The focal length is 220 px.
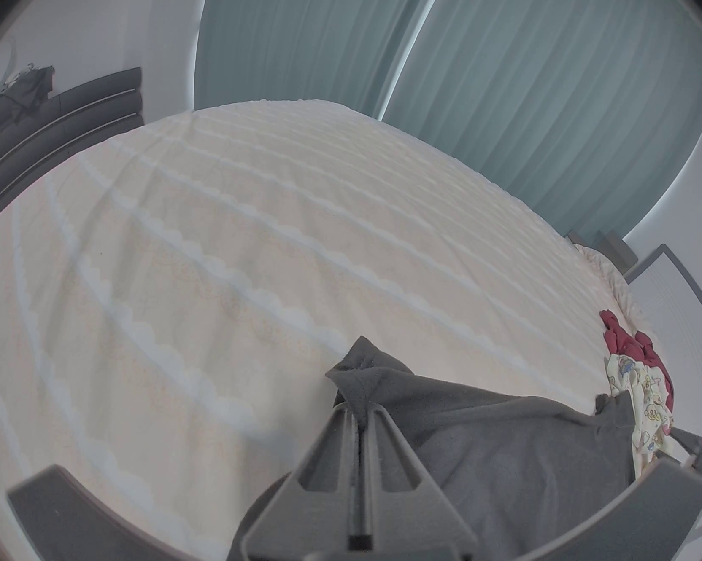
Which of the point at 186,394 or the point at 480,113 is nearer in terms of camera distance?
the point at 186,394

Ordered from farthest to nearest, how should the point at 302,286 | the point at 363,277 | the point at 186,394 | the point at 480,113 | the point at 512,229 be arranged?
the point at 480,113 → the point at 512,229 → the point at 363,277 → the point at 302,286 → the point at 186,394

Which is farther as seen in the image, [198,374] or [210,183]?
[210,183]

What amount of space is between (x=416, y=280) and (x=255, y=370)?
0.171 meters

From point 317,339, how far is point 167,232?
0.560 ft

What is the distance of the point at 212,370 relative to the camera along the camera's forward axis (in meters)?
0.113

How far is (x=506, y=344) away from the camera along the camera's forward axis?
0.662 feet

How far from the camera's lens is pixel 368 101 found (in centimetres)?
105.5

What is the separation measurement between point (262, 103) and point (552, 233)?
1.217 metres

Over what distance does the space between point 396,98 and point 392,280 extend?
4.272 ft

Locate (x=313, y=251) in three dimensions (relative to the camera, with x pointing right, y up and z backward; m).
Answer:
(-0.035, 0.027, -0.203)

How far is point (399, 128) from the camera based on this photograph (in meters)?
1.107

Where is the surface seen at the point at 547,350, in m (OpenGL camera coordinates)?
(0.266, -0.091, -0.220)

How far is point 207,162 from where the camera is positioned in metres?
0.258

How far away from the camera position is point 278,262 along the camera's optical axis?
18.3 centimetres

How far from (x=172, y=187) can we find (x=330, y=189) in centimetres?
20.1

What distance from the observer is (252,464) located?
0.088 meters

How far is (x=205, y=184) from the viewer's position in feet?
0.734

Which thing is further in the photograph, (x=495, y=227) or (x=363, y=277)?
(x=495, y=227)

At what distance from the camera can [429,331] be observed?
7.18 inches

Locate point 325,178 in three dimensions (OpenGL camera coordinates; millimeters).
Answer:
(-39, 151, -307)

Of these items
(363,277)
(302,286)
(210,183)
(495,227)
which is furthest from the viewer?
(495,227)

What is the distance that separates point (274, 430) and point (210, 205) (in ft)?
0.716
